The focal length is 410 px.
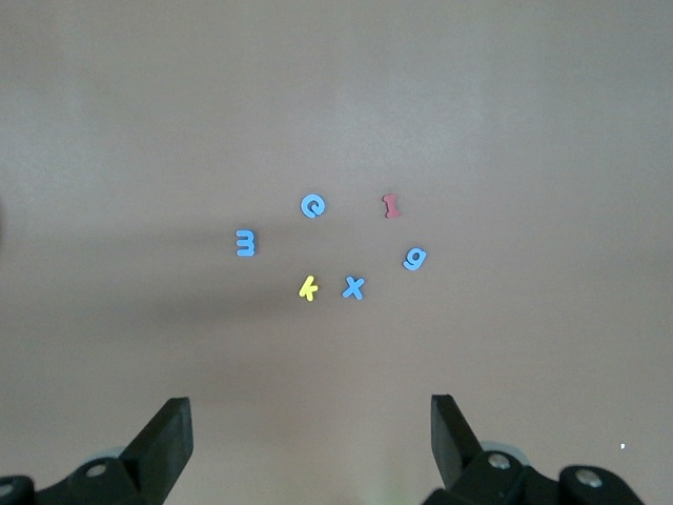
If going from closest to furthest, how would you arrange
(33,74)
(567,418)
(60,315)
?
1. (33,74)
2. (60,315)
3. (567,418)

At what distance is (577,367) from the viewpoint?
2.043 feet

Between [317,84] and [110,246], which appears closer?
[317,84]

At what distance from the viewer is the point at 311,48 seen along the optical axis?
0.53m

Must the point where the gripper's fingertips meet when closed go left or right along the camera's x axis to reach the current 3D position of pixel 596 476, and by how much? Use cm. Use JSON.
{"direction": "right", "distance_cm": 7.1}

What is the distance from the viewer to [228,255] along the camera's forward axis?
1.897 feet

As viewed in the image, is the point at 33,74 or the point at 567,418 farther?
the point at 567,418

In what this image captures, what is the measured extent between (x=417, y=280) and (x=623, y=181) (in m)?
0.32

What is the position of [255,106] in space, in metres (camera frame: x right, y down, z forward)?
(-0.111, -0.196, 0.540)

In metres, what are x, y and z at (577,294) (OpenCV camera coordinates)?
(0.355, 0.059, 0.599)

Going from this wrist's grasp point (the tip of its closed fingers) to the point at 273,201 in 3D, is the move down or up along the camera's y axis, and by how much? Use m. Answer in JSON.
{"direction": "up", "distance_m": 0.133}

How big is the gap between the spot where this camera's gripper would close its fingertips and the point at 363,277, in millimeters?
428

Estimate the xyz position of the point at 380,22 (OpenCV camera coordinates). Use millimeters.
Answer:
(54, -299, 522)

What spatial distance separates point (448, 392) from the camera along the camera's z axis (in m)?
0.63

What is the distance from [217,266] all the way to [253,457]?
0.31 meters

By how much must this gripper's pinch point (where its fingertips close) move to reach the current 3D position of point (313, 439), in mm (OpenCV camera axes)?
(-28, 232, 475)

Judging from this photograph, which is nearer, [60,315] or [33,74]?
[33,74]

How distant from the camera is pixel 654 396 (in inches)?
24.99

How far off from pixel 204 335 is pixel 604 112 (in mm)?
644

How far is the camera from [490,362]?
0.62 m

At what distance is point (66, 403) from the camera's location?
617 millimetres

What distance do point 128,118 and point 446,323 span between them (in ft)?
1.73

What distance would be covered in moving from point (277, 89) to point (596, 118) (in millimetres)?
435

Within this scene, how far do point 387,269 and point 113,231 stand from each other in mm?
392

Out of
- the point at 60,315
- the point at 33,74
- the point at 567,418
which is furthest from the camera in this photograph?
the point at 567,418

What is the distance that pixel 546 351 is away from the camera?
24.29 inches

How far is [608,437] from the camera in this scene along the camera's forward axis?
2.125 feet
